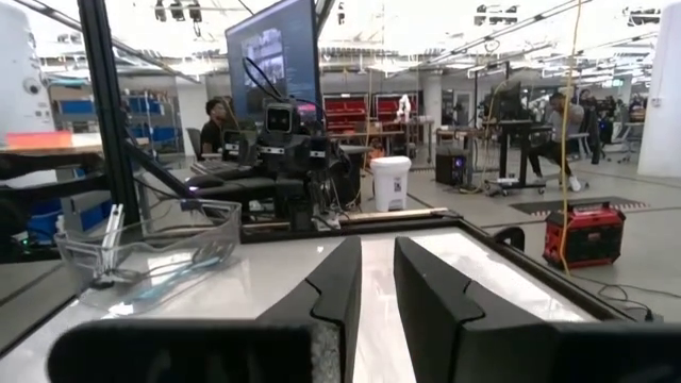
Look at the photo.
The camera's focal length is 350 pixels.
**Question:** Estimate the true distance between point [420, 226] and point [15, 361].
1. 1.2 ft
2. 2.4 ft
**Answer:** 2

**Question:** Estimate the true distance between point [561, 33] and point [647, 220].
1. 11.0 ft
2. 5.2 ft
**Answer:** 1

**Question:** Estimate the true distance between point [435, 97] and point [40, 300].
1. 7.1 ft
2. 11.3 ft
3. 4.4 ft
4. 18.1 ft
**Answer:** 4

**Question:** Point [15, 361] — depth?
1. 1.3 ft
2. 0.6 ft
3. 2.7 ft
**Answer:** 1

**Question:** Which has the larger distance to the camera, point [40, 300] or point [204, 50]?
1. point [204, 50]
2. point [40, 300]
**Answer:** 1

**Question:** Is it point [647, 220] or point [561, 33] that's closer to the camera?
1. point [647, 220]
2. point [561, 33]
**Answer:** 1

